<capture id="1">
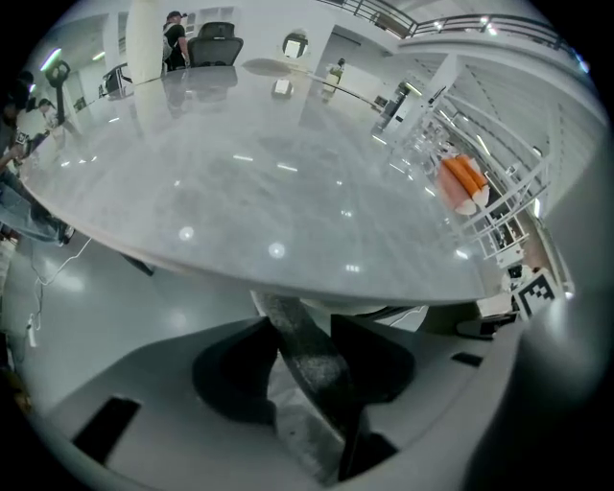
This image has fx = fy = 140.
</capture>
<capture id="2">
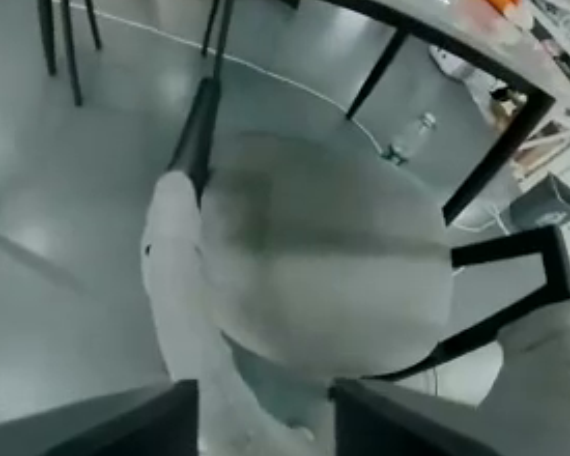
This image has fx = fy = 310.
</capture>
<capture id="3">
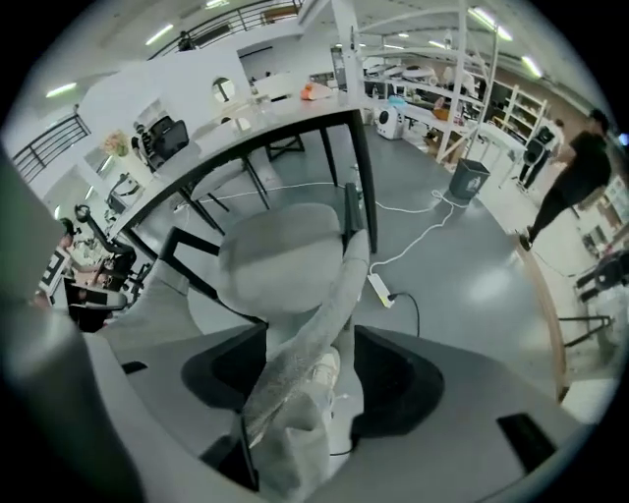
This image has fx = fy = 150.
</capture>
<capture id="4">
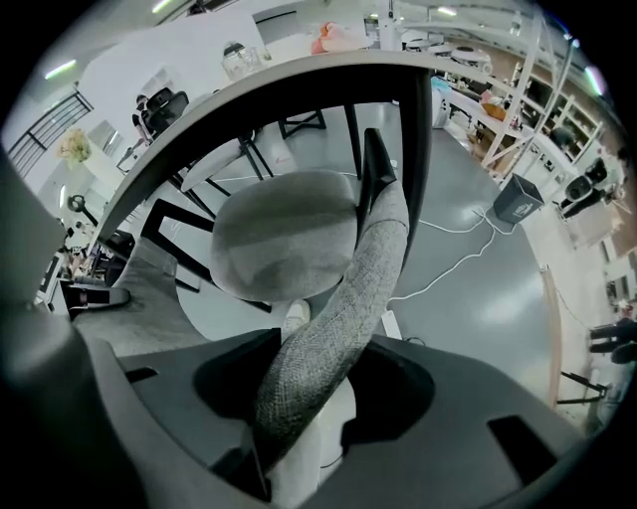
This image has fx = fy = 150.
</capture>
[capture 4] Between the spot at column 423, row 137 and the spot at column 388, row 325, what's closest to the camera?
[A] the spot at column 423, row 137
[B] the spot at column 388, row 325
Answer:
A
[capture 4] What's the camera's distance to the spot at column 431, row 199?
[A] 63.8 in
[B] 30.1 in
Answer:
B
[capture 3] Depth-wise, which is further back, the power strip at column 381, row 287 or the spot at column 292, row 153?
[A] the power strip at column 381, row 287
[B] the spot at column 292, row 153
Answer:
B
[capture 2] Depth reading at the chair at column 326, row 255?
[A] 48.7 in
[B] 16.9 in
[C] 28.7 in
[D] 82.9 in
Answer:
B
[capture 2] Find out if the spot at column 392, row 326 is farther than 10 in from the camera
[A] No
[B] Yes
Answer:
B
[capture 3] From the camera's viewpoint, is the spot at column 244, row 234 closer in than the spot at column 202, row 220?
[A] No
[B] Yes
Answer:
B
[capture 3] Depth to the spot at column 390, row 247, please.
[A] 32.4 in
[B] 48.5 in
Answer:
A
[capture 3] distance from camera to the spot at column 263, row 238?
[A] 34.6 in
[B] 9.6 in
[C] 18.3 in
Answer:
C
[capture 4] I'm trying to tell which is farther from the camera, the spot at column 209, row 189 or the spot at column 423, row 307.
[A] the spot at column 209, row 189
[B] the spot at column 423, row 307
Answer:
A
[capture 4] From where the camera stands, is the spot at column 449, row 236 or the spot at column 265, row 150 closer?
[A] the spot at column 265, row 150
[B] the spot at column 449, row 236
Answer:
B
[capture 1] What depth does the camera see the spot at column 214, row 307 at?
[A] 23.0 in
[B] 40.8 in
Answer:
A
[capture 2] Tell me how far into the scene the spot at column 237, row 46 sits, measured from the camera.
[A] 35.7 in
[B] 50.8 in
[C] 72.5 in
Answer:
B
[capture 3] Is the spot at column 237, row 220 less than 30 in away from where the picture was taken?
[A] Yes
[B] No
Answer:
B
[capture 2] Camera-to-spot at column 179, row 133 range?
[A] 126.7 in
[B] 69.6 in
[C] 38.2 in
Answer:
C
